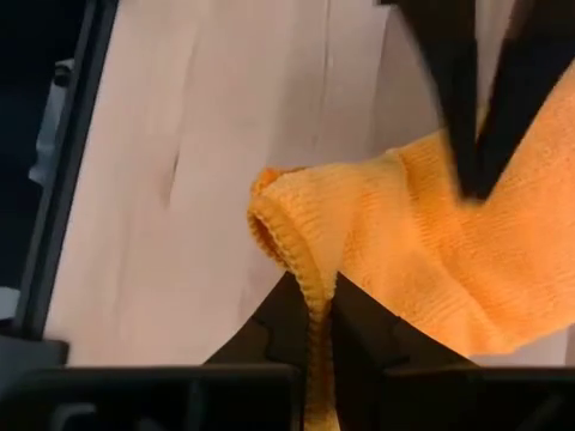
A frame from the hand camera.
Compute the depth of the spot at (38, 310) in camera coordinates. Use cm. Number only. 20.1
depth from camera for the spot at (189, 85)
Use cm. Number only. 20.3
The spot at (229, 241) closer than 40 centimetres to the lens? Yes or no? yes
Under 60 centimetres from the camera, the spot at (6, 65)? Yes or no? yes
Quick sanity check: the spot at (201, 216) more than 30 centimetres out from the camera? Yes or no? no
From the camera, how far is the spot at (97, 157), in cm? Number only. 20.7
